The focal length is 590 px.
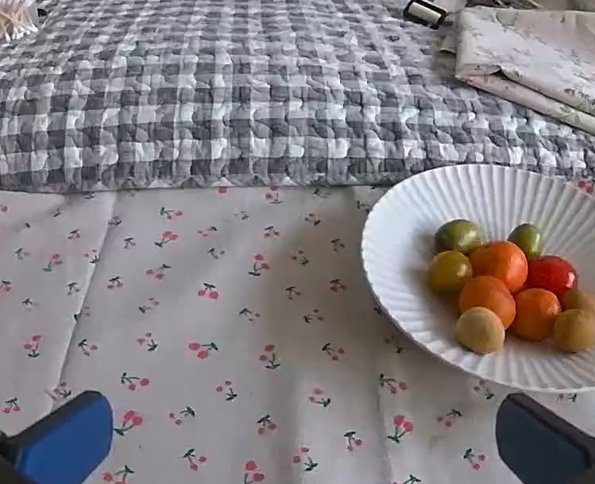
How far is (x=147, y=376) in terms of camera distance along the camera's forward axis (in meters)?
0.341

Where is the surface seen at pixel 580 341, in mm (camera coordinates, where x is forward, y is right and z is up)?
(320, 168, -58)

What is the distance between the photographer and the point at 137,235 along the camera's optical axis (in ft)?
1.428

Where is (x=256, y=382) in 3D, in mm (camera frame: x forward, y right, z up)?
(338, -24, -82)

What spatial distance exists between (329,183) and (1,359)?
27.9 cm

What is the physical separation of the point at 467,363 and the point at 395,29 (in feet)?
1.487

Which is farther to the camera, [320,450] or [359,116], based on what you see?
[359,116]

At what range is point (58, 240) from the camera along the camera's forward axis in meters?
0.430

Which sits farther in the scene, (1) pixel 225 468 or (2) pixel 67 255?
(2) pixel 67 255

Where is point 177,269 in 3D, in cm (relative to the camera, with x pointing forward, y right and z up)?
(40.9, -8.4, -1.9)

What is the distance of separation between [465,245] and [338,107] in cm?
17.1

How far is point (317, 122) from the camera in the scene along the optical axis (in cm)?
47.8

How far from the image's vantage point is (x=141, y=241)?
0.431m

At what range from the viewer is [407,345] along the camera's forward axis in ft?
1.175

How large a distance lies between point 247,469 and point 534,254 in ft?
0.783

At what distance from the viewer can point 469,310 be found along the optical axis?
32.4cm

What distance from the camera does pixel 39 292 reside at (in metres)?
0.389

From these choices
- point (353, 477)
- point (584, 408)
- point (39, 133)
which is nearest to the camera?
point (353, 477)

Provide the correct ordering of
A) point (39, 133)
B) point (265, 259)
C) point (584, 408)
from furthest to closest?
point (39, 133) → point (265, 259) → point (584, 408)

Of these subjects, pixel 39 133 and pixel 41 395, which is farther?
pixel 39 133

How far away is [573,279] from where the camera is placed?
0.364m

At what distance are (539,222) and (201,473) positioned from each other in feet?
0.986

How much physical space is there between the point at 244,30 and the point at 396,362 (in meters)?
0.392
